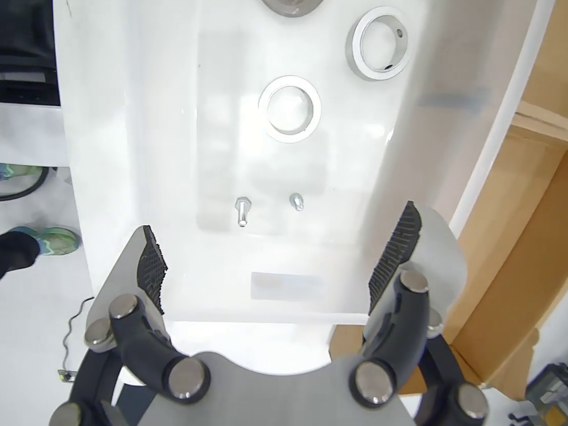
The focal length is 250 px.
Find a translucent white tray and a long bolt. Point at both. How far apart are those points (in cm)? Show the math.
Translucent white tray: at (171, 153), depth ≈ 21.0 cm
Long bolt: at (241, 210), depth ≈ 22.6 cm
Gap in the image plane ≈ 7.4 cm
Depth gap = 22.6 − 21.0 = 1.6 cm
Straight-line distance = √(gap in the image plane² + depth gap²) = √(7.4² + 1.6²) = 7.6 cm
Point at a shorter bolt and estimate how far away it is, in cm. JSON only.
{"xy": [296, 202], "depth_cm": 22.5}
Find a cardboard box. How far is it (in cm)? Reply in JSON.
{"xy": [547, 197], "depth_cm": 26.3}
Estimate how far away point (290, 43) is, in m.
0.18
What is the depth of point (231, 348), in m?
0.33
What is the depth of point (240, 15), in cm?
17.5
